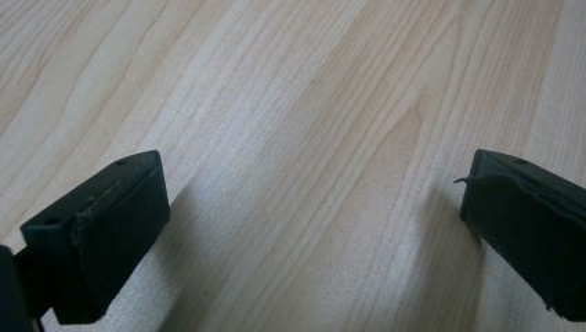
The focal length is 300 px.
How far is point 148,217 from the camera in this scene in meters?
0.075

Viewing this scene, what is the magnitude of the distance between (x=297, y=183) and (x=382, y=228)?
3.1 centimetres

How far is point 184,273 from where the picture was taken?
0.092 m

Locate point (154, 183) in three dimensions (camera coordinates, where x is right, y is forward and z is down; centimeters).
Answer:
(-3.6, 7.8, 0.4)

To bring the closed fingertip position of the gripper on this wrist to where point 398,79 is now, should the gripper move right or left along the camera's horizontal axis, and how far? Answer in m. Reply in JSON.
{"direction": "right", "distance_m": 0.032}

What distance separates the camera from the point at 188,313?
0.088 metres

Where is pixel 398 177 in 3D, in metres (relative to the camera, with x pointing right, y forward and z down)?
(0.037, 0.104, 0.004)

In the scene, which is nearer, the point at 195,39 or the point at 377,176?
the point at 377,176

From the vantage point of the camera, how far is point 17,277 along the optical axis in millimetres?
46

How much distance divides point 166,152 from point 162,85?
29 mm

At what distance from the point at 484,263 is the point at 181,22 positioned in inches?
5.76

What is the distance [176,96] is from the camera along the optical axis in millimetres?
115

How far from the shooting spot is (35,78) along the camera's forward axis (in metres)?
0.117

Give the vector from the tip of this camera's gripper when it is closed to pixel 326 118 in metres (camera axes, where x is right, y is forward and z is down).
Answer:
(0.003, 0.001, -0.020)

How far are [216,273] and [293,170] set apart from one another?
0.136ft

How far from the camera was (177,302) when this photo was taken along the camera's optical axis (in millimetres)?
89

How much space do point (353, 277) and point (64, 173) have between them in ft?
0.340

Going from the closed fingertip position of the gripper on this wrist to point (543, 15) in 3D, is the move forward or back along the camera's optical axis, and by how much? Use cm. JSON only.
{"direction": "forward", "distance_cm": 1.9}

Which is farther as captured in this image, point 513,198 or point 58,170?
point 58,170

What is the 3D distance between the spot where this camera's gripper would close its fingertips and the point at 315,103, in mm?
26

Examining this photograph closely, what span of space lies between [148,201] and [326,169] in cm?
5.7

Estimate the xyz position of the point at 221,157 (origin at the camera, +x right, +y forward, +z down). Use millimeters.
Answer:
(-25, 106, -3)

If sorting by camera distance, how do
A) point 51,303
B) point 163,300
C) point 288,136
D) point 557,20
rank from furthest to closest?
point 557,20, point 288,136, point 163,300, point 51,303

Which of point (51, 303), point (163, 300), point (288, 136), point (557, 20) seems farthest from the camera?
point (557, 20)

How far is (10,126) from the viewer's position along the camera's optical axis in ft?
0.360

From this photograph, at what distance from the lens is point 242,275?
92mm

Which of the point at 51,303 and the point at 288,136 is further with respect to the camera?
the point at 288,136
